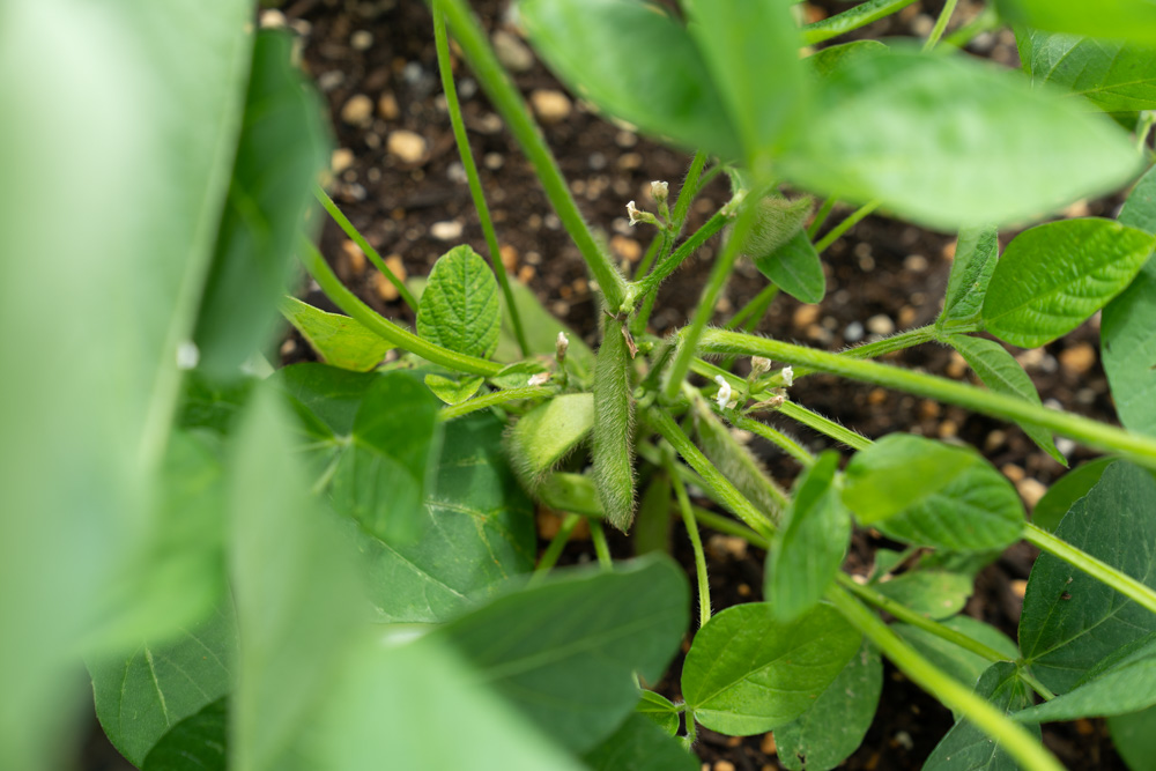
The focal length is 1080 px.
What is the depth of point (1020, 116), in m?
0.163
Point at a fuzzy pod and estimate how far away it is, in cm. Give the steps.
Position in the image: (614, 428)
Endpoints: (612, 319), (623, 532)
Size in pixels = √((623 − 612)² + (532 − 319)²) = 213 px
Actual size ≈ 5.3 cm
Distance from the camera = focal length × actual size / size in pixels = 1080 × 5.3 / 213 = 26.9 cm
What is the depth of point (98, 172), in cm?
15.7
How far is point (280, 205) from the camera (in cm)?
17.0
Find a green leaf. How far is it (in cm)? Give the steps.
Position in the image: (951, 141)
Endpoints: (802, 131), (1135, 158)
Size in pixels = √((1135 − 802)² + (158 − 131)²) = 334 px
Actual size ≈ 5.1 cm
Distance from the camera = focal length × actual size / size in pixels = 1080 × 5.1 / 334 = 16.5 cm
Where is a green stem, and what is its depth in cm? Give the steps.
Position in the image: (709, 298)
Endpoints: (665, 398), (755, 197)
Size in pixels = √((755 − 665)² + (398 − 197)²) = 220 px
Actual size ≈ 4.1 cm
Distance from the camera = focal length × actual size / size in pixels = 1080 × 4.1 / 220 = 20.1 cm
